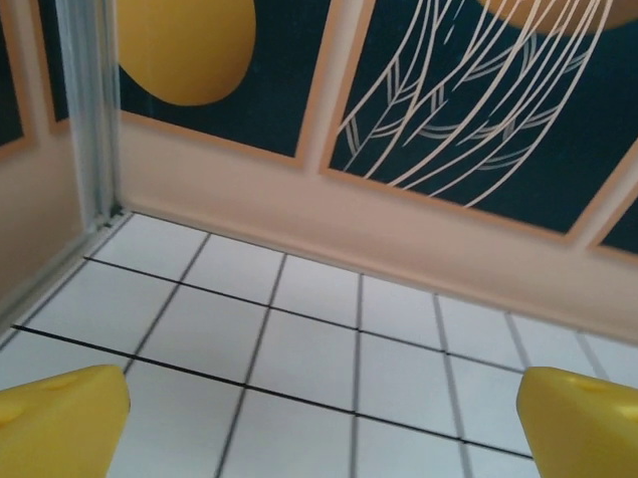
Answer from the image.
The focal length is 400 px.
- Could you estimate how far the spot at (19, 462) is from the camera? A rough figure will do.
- 6 centimeters.
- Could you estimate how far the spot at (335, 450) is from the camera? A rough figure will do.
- 32 centimeters.
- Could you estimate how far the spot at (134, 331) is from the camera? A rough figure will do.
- 36 centimeters.
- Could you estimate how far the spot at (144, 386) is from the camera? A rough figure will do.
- 32 centimeters.
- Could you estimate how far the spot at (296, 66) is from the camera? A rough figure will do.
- 42 centimeters.
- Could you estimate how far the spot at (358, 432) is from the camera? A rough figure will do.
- 34 centimeters.
